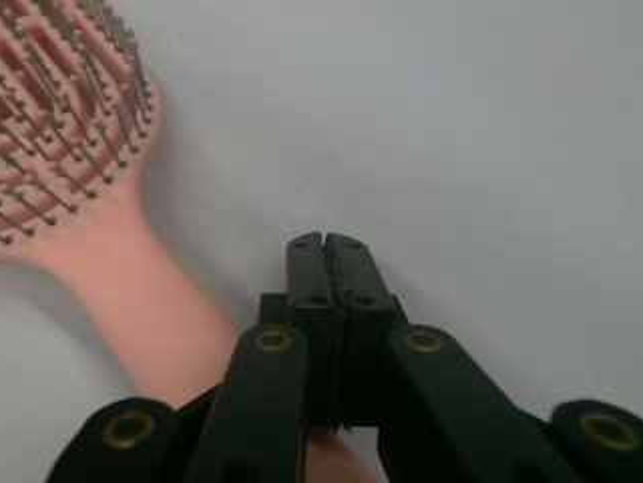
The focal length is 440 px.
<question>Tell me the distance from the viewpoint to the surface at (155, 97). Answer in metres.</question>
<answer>around 0.099 m</answer>
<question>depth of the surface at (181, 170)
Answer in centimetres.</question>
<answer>around 11.7 cm</answer>
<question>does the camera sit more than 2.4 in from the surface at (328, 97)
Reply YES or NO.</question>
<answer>YES</answer>
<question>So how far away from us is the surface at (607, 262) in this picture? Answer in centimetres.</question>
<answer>around 12.8 cm</answer>
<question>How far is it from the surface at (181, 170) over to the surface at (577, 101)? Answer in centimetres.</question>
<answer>around 12.4 cm</answer>
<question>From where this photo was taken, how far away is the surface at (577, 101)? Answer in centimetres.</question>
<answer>around 14.4 cm</answer>
